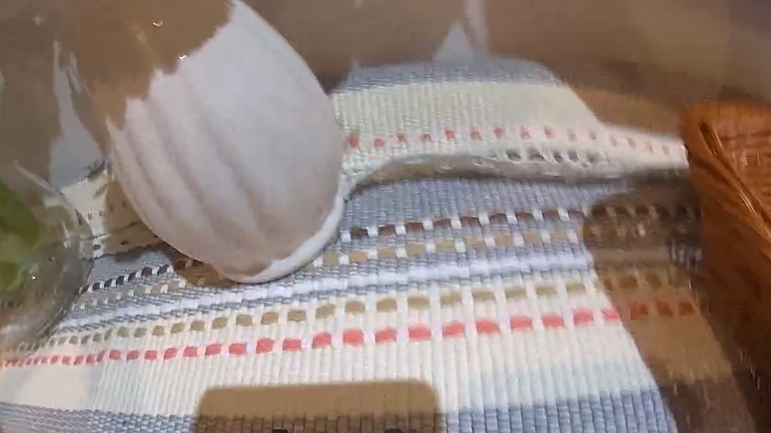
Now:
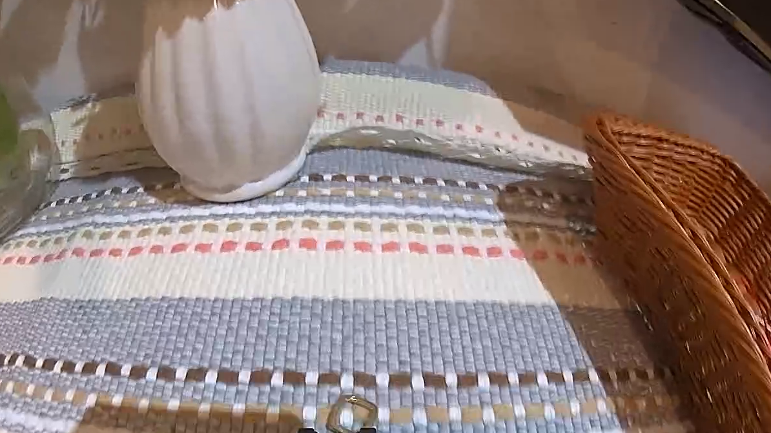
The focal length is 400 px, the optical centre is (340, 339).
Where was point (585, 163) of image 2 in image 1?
[680, 158]
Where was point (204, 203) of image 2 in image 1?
[235, 285]
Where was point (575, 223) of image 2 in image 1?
[677, 250]
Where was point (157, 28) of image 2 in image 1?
[104, 114]
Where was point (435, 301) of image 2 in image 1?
[509, 406]
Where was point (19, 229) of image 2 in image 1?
[62, 319]
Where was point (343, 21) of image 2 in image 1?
[357, 21]
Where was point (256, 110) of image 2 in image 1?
[252, 189]
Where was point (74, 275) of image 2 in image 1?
[114, 382]
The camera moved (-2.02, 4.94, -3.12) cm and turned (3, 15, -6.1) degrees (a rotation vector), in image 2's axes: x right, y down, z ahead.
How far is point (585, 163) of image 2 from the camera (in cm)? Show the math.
Same point in image 1: (680, 158)
Lens distortion: too large to triangulate
Depth by eye ≈ 21.2 cm
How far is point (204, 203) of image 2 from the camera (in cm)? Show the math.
Same point in image 1: (235, 285)
Lens distortion: too large to triangulate
Depth by eye ≈ 20.0 cm
